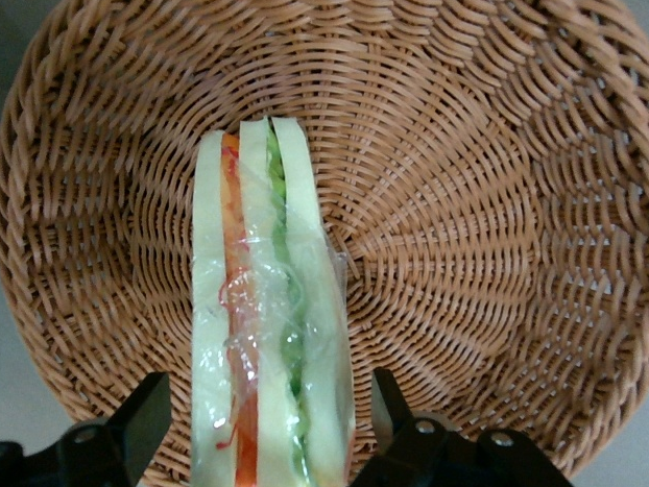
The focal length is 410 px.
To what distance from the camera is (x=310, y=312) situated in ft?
0.451

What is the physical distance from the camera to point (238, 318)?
0.135 meters

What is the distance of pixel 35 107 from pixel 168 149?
0.184ft

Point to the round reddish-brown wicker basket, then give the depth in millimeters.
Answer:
[489, 201], 196 millimeters

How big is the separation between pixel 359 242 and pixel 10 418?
0.895ft

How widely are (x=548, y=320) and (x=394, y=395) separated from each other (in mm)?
111

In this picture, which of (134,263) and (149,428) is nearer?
(149,428)

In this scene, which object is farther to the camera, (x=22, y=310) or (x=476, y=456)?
(x=22, y=310)

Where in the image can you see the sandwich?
(265, 306)

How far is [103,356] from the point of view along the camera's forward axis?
216 millimetres

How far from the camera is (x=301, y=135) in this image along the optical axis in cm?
17.5

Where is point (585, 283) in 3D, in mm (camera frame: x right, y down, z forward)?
(118, 18, 181)

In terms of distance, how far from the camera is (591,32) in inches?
5.30

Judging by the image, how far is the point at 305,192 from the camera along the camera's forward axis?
16.2 centimetres

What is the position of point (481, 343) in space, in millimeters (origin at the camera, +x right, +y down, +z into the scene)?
(84, 54, 215)

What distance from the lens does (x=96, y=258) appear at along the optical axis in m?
0.213

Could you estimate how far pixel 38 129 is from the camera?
170 millimetres

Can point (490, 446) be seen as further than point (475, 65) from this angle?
No

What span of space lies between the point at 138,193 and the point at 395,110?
0.451ft
